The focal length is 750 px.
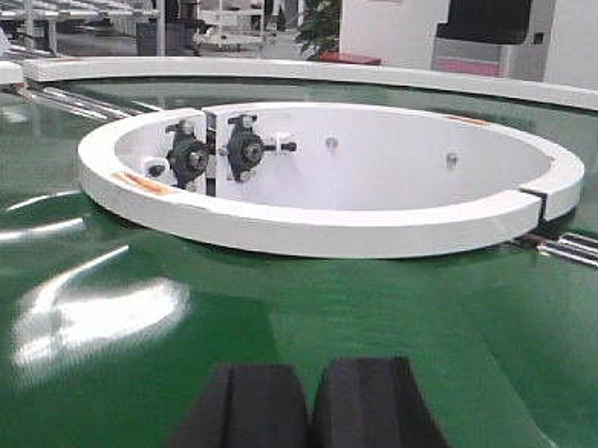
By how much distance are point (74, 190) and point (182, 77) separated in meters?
0.813

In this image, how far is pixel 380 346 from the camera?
0.511 meters

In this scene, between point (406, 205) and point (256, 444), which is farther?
point (406, 205)

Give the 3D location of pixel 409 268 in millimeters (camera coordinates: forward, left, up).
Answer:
(642, -95, -38)

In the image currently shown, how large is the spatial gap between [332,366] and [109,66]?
146.4 cm

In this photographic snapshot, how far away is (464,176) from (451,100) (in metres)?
0.470

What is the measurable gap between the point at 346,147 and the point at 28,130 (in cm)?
46.6

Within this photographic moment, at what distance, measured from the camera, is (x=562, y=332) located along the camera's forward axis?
547mm

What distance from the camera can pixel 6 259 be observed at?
2.024ft

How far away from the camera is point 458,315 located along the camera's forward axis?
1.842ft

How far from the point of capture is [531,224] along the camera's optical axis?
2.411ft

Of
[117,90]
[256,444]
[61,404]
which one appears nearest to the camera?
[256,444]

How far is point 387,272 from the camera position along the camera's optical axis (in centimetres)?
62.9

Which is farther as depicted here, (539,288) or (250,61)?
(250,61)

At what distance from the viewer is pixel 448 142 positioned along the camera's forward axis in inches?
43.99

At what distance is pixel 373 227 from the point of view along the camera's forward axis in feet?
2.102

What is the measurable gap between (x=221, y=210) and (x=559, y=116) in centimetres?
96.2

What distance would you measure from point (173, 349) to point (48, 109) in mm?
826

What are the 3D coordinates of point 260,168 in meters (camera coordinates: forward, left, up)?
(1.144, 0.057, 0.084)

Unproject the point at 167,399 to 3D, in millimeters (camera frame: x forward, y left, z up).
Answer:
(434, 75, -101)

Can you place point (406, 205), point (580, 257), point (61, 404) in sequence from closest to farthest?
point (61, 404), point (580, 257), point (406, 205)

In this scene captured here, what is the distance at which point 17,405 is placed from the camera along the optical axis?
1.381ft

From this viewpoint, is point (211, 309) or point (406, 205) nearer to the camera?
point (211, 309)
